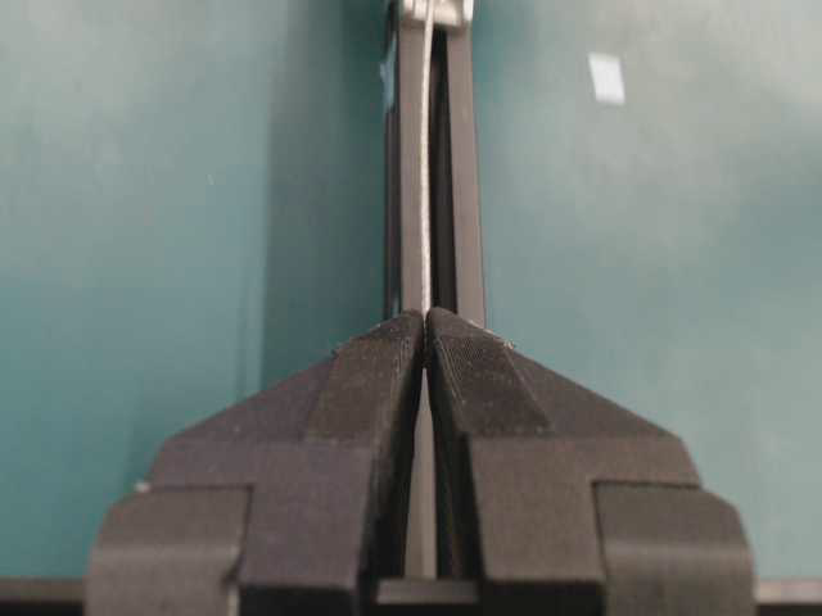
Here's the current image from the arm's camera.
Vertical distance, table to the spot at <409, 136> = 0.038 m
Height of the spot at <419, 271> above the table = 0.037 m
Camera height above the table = 0.196 m
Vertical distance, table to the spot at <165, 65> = 0.000 m
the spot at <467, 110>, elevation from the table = 0.038 m
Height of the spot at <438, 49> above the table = 0.035 m
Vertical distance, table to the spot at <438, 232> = 0.032 m
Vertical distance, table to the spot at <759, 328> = 0.000 m
